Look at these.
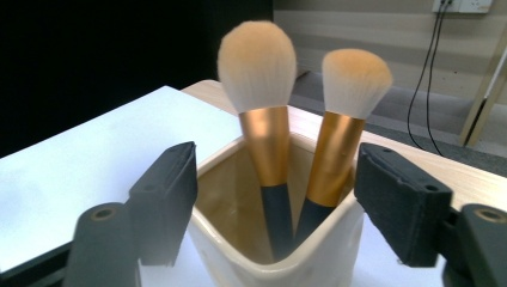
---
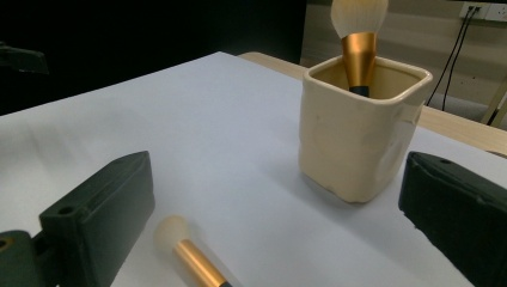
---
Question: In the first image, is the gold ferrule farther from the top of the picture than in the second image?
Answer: yes

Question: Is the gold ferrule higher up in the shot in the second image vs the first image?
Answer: yes

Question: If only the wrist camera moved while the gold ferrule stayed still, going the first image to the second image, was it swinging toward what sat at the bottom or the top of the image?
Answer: the bottom

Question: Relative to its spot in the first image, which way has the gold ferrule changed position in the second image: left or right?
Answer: right

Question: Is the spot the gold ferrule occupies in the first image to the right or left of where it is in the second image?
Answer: left

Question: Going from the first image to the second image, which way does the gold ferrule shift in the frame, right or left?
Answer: right

